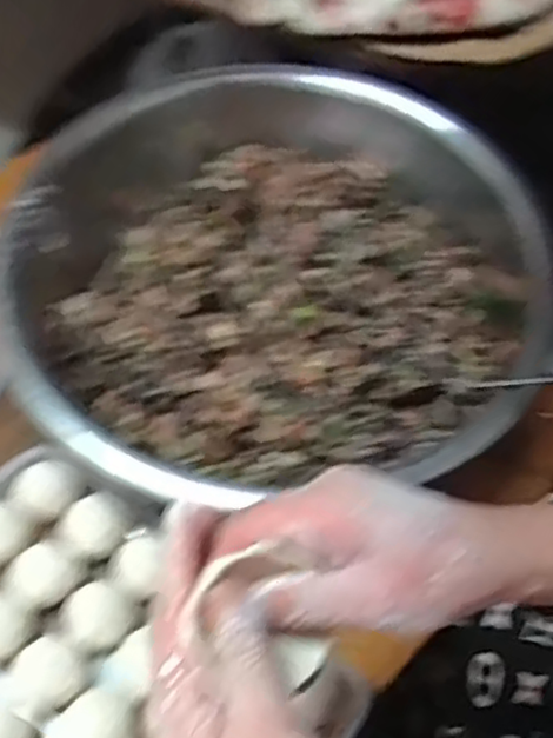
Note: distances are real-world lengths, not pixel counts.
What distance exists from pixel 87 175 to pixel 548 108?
0.82 m

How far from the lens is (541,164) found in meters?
1.37

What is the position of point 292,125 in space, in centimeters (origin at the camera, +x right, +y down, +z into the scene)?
(1.5, -20.1, 71.6)

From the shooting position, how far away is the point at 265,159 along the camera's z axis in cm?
70.5

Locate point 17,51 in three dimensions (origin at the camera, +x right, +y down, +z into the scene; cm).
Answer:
(-43.4, -52.9, 149.5)

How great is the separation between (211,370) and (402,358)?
0.13 m

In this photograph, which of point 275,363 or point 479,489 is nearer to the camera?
point 275,363

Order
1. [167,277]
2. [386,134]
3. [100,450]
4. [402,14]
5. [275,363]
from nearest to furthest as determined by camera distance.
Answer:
[100,450], [275,363], [167,277], [386,134], [402,14]

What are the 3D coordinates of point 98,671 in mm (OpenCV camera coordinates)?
(-119, 201, 532)

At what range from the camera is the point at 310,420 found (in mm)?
544

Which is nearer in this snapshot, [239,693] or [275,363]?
[239,693]

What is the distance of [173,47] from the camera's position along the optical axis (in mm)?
1432

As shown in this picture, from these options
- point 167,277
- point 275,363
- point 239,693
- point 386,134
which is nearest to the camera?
point 239,693

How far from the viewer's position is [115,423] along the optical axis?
1.886 feet

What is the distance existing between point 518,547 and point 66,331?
0.40 meters

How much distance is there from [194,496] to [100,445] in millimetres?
65

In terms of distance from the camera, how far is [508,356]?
0.58m

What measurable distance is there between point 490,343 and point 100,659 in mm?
357

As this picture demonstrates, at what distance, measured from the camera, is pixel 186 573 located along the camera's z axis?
320 millimetres

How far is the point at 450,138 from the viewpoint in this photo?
2.176 feet

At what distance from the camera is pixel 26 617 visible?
0.55 metres

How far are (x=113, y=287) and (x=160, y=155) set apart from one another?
0.524ft

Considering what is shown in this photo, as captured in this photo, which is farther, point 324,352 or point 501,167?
point 501,167
